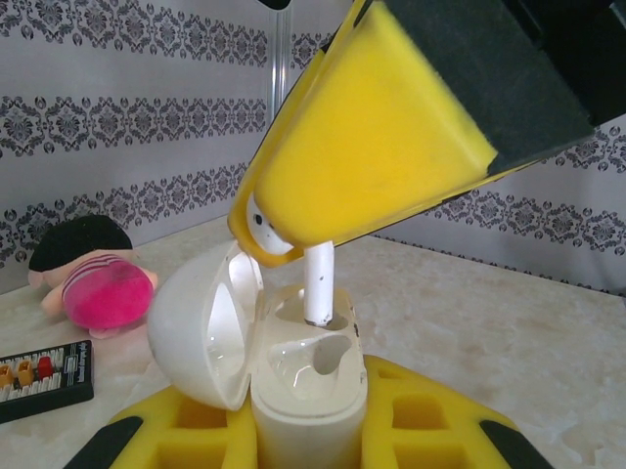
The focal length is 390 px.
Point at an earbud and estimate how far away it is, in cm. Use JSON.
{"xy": [261, 230], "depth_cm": 8.0}
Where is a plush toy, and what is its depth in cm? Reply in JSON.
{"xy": [83, 256], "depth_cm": 44.5}
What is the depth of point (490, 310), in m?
0.514
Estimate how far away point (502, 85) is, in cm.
6.8
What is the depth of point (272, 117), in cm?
88.1
